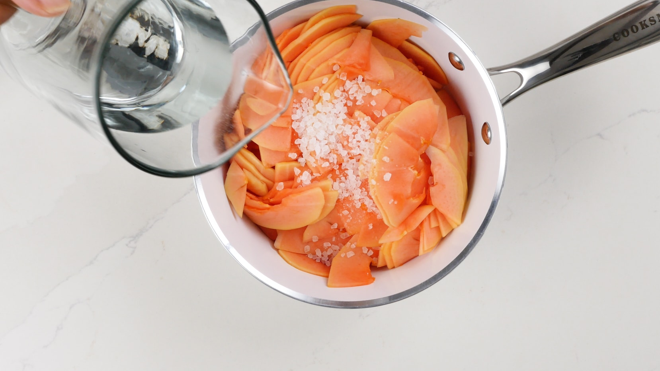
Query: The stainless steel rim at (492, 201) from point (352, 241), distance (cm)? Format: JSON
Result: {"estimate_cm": 8.7}
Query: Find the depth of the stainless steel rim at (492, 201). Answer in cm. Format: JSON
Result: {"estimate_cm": 32.5}
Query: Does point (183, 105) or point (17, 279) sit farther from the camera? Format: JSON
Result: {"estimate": "point (17, 279)"}
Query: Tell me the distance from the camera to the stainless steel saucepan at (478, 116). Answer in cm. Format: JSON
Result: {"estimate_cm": 34.7}
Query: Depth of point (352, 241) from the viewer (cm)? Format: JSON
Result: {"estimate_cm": 34.8}
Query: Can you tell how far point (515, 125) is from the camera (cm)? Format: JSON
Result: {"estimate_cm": 39.0}
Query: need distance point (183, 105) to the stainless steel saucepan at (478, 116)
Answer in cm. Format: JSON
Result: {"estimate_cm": 16.7}
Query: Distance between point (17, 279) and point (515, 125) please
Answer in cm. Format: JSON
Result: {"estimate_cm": 34.8}
